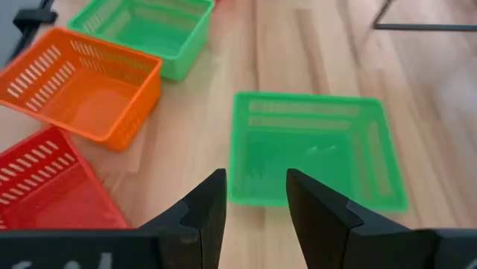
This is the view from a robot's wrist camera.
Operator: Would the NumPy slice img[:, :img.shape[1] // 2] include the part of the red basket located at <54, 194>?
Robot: yes
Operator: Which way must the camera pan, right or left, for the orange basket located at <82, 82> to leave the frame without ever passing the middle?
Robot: right
